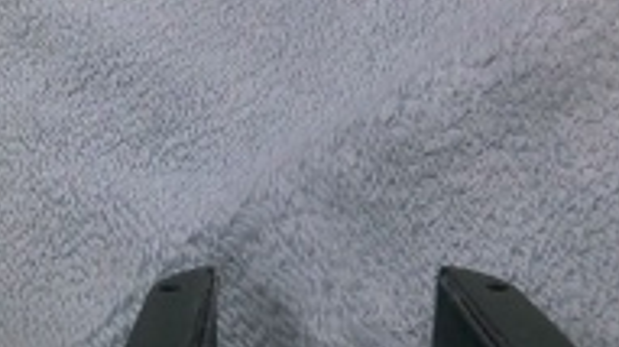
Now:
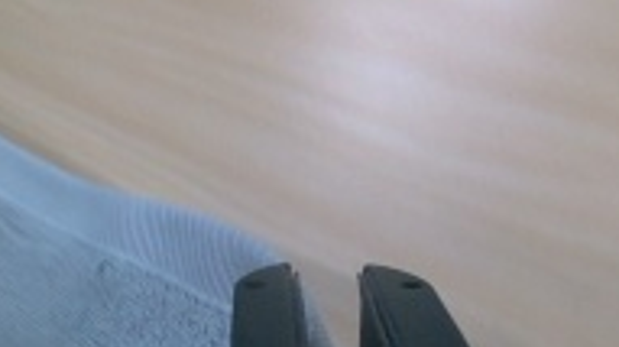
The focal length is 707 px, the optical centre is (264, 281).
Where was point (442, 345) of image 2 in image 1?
on the gripper
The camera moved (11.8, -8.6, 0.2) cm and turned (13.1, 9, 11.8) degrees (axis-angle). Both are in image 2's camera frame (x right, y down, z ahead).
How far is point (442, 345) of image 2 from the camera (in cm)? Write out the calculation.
Match in image 1: it moves with the camera, so can't triangulate
Depth by eye ≈ 8.4 cm
